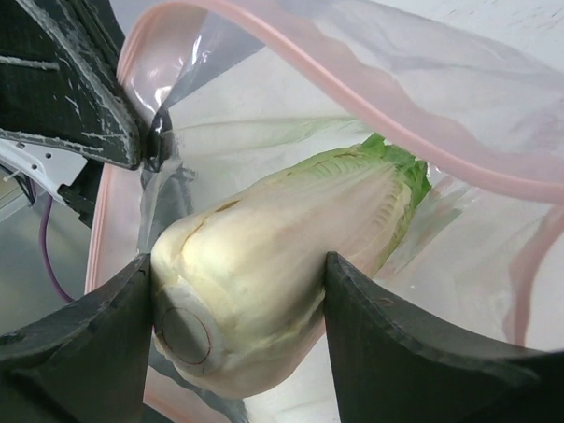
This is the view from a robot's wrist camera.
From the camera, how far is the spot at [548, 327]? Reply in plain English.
The camera sees the spot at [548, 327] at a depth of 321 mm.
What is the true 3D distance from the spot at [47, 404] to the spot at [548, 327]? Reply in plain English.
The vector from the spot at [47, 404] to the spot at [548, 327] has a length of 357 mm.
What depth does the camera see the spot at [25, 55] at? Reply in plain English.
The camera is separated from the spot at [25, 55] by 110 mm.
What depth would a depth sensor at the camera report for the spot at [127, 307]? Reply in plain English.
Looking through the camera, the spot at [127, 307] is about 100 mm away.
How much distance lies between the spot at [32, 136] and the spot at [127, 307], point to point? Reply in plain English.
The distance separating the spot at [32, 136] and the spot at [127, 307] is roughly 63 mm.
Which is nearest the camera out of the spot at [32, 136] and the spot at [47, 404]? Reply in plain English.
Of the spot at [32, 136] and the spot at [47, 404], the shallower in depth is the spot at [47, 404].
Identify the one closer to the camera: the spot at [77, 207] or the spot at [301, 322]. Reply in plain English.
Between the spot at [77, 207] and the spot at [301, 322], the lens is nearest to the spot at [301, 322].
